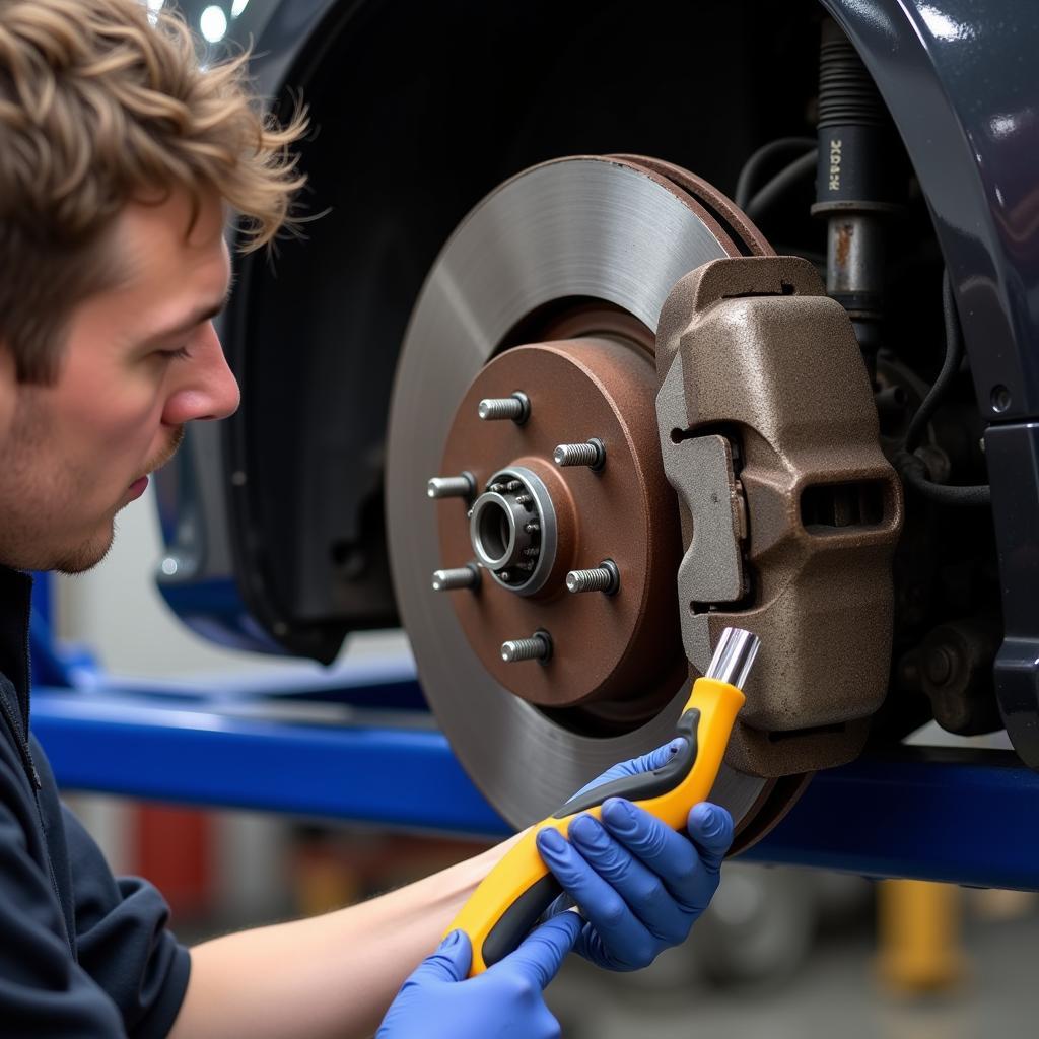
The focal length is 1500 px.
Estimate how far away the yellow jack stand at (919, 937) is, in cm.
324.6
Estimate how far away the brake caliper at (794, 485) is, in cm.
76.3
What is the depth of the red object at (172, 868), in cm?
361.9
